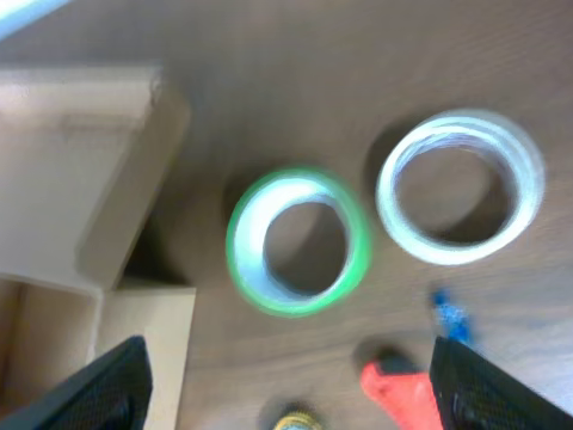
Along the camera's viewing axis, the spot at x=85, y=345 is 34.2 centimeters out.
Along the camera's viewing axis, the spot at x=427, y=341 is 25.4 centimeters out.
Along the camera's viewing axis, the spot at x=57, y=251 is 24.7 centimeters out.
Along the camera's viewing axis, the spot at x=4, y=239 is 26.2 centimeters out.
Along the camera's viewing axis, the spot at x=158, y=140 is 24.4 centimeters out.
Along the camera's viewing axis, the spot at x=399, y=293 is 26.4 centimeters out.
